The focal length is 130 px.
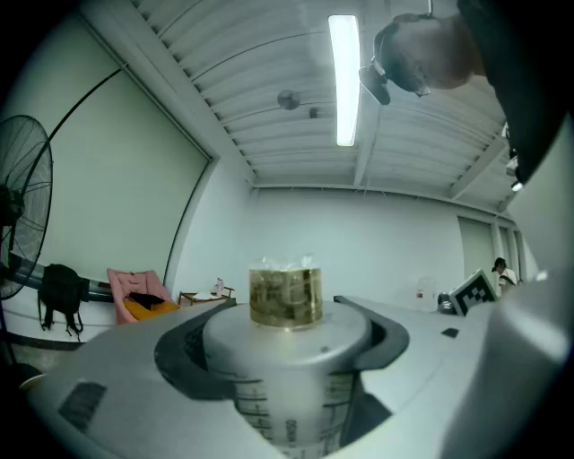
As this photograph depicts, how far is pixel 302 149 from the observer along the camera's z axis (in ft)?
6.311

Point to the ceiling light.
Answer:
(343,82)

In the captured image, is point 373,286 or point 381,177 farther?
point 381,177

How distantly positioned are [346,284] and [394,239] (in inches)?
43.23

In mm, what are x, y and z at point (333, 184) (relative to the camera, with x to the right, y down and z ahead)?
(816, -803, 2263)

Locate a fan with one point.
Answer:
(19, 214)

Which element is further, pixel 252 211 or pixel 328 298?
pixel 252 211

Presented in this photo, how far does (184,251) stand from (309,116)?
2.283m

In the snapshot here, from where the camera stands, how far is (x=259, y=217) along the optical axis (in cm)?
263.8

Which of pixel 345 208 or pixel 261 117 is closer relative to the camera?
pixel 261 117

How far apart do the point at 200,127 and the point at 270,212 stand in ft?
5.984

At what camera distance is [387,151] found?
5.067ft

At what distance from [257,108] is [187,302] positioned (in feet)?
8.497

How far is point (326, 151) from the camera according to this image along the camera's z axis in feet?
6.140

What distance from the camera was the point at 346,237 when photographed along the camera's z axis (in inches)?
83.12

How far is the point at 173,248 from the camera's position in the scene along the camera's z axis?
1473 mm

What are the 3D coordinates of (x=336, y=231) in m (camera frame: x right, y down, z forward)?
(0.828, 0.040, 2.177)

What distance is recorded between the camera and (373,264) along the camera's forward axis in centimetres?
187.6

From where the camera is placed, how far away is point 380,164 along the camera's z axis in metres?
1.807

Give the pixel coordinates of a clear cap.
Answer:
(284, 296)
